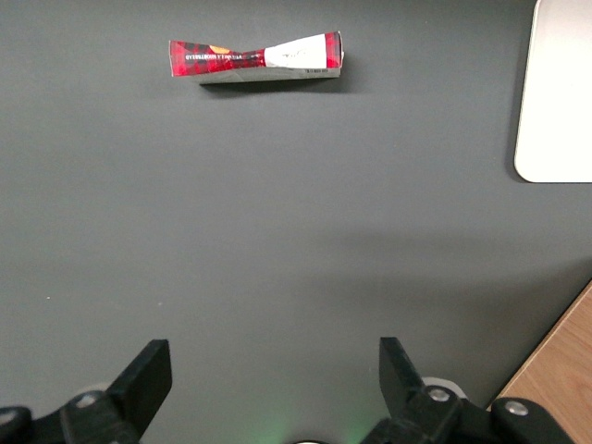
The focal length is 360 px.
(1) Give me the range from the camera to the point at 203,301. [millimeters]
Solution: About 623 millimeters.
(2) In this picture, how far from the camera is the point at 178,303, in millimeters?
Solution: About 629 millimeters.
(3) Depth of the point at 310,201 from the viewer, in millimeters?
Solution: About 568 millimeters.
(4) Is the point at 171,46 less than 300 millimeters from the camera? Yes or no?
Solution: No.
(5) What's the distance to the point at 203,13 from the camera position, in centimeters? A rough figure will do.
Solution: About 52 centimeters.
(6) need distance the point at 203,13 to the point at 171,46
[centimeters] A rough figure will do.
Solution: About 12 centimeters.
